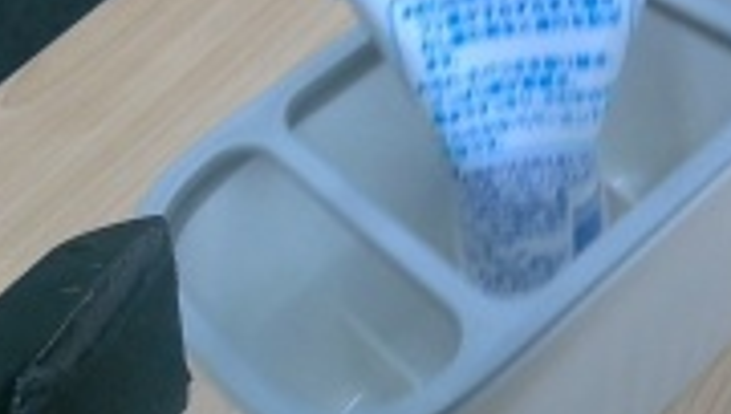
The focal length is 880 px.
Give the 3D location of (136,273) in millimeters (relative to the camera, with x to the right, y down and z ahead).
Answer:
(-23, 7, 92)

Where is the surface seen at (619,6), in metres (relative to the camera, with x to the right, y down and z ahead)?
(0.042, -0.033, 0.146)

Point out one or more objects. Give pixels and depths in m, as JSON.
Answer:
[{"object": "toothpaste tube", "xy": [513, 99], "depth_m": 0.153}, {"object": "grey holder", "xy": [538, 403], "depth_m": 0.163}]

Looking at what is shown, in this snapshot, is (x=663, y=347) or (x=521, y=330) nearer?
(x=521, y=330)

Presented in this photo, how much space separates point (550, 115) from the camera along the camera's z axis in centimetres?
15.4

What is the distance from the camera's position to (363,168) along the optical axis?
0.195 meters

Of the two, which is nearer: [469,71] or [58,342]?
[58,342]

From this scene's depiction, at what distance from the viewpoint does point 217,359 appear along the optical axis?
152mm

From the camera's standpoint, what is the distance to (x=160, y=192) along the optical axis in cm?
17.3

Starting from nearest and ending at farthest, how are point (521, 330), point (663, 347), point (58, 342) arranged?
point (58, 342) < point (521, 330) < point (663, 347)

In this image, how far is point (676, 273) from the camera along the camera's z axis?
17.2cm

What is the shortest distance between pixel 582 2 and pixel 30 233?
24.4 cm

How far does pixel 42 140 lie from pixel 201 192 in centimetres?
20.5

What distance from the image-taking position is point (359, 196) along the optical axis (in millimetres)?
164

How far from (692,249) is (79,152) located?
0.824ft

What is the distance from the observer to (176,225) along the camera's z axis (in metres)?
0.174

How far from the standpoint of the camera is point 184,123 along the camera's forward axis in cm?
34.7

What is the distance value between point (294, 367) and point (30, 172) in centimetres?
18.5
